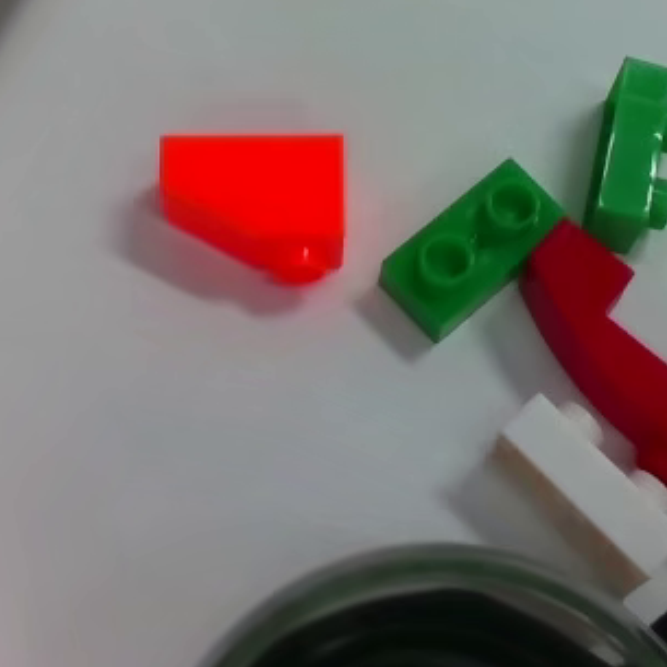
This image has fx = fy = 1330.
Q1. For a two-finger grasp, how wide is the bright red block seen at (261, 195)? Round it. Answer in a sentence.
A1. The breadth of the bright red block seen at (261, 195) is about 2 centimetres.

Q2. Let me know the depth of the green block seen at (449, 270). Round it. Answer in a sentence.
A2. The distance between the lens and the green block seen at (449, 270) is 23 centimetres.

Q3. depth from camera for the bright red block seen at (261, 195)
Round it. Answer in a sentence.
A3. In camera coordinates, the bright red block seen at (261, 195) has a depth of 22 centimetres.

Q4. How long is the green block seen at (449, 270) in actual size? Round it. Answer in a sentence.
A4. The estimate for the length of the green block seen at (449, 270) is 3 centimetres.

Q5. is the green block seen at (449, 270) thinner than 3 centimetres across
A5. yep

